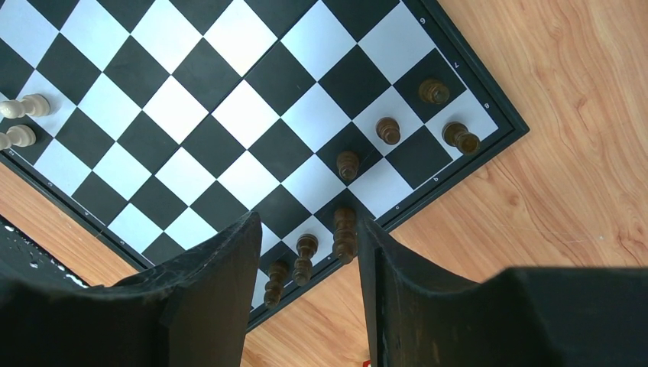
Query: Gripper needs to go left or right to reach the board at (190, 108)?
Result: left
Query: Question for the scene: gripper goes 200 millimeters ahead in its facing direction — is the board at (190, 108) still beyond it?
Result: No.
